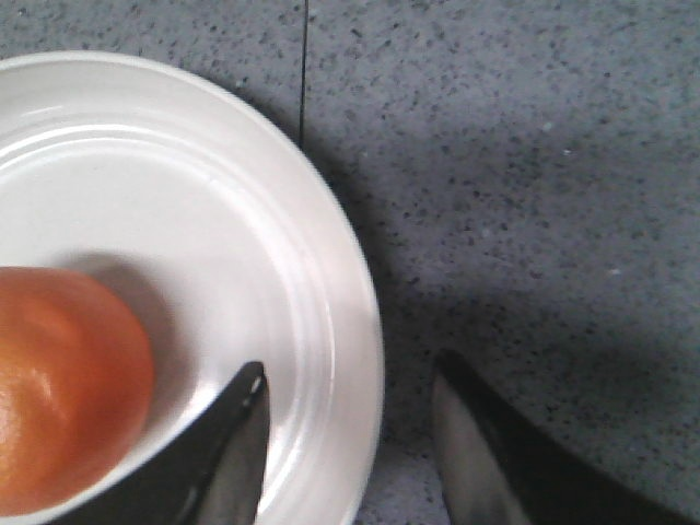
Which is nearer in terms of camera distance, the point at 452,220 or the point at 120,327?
the point at 120,327

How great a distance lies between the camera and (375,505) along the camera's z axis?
0.605ft

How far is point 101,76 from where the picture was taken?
7.18 inches

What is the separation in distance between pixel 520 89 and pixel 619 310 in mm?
86

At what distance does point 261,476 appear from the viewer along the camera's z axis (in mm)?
105

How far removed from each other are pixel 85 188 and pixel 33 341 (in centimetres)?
7.7

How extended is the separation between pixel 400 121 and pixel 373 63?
2.5 centimetres

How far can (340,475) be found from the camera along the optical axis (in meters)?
0.17

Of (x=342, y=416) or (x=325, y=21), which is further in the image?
(x=325, y=21)

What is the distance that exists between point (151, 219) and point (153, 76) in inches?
2.01

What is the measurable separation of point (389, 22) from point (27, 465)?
18.3 centimetres

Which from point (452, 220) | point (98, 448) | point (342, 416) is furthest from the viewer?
point (452, 220)

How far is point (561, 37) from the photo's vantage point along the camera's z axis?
0.20 meters

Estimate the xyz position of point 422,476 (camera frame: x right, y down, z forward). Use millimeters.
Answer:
(26, 77, 185)

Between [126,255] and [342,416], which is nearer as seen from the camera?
[342,416]

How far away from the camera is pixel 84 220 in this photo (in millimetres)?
200

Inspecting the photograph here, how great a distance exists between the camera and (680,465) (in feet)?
0.59

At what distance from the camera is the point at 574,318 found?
7.39 inches

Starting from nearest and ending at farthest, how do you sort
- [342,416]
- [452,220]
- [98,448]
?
1. [98,448]
2. [342,416]
3. [452,220]

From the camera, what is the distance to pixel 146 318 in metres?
0.20

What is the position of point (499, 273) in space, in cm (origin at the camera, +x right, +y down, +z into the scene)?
(5.4, 0.9, 19.1)

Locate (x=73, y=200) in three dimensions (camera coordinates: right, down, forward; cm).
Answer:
(-10.1, -1.8, 20.0)

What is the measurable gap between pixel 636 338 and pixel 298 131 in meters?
0.14
